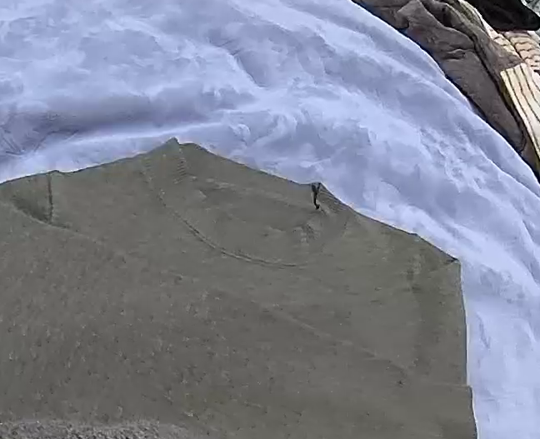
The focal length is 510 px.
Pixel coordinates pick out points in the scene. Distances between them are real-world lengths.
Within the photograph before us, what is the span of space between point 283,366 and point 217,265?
8.6 cm

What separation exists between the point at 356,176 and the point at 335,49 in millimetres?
189

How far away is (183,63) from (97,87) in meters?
0.10

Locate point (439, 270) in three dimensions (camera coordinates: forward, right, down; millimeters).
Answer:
(470, 162, 40)

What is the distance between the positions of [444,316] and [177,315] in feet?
0.83

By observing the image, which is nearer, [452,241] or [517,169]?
[452,241]

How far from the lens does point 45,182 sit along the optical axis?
1.152 feet

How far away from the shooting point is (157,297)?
0.33 m

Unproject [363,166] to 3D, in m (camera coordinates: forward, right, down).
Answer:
(0.506, 0.094, -0.055)

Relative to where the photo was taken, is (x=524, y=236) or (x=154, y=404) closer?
(x=154, y=404)

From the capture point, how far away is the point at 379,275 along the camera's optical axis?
1.444 feet

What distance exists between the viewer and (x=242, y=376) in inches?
13.08

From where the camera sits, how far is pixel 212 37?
0.53 meters

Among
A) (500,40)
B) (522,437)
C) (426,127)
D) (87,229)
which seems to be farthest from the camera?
(500,40)

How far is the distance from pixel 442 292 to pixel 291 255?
6.21 inches

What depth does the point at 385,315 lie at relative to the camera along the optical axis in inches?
16.60

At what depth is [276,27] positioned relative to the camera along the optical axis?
1.857 ft

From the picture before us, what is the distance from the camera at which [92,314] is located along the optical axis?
307 mm

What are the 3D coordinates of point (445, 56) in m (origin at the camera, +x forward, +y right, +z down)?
(0.716, 0.270, -0.251)

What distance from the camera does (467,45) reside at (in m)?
0.71

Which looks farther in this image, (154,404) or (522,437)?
(522,437)

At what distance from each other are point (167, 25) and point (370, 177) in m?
0.26

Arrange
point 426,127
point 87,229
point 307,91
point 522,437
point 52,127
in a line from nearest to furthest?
point 87,229, point 52,127, point 522,437, point 307,91, point 426,127
